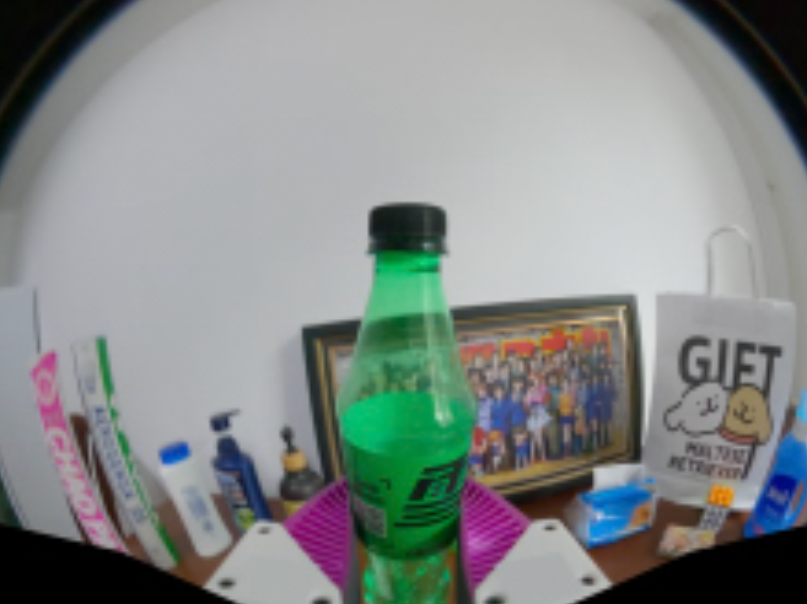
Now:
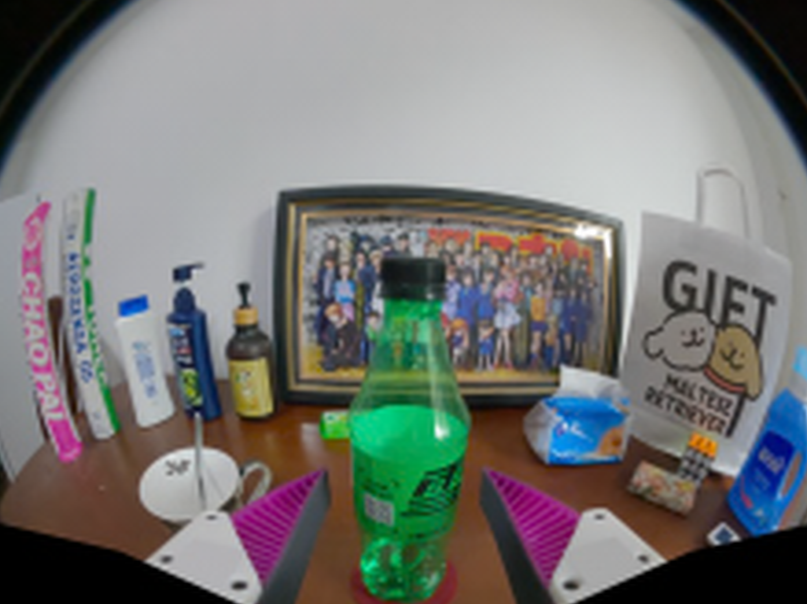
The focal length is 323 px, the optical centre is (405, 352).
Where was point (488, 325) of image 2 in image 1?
[522, 431]
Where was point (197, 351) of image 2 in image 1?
[250, 494]
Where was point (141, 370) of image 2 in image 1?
[194, 510]
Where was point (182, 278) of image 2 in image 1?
[221, 427]
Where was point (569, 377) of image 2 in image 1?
[601, 476]
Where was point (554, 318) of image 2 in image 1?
[581, 408]
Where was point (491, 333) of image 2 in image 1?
[526, 436]
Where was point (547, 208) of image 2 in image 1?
[563, 303]
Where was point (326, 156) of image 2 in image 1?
[340, 278]
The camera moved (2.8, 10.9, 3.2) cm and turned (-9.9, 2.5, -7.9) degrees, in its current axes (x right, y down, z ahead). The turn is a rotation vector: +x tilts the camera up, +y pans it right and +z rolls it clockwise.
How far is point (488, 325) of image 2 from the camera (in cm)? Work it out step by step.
Same point in image 1: (522, 431)
Lens distortion: too large to triangulate
Estimated depth ≈ 51.1 cm
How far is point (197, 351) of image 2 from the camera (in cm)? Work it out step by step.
Same point in image 1: (250, 494)
Lens distortion: too large to triangulate
Estimated depth ≈ 40.2 cm
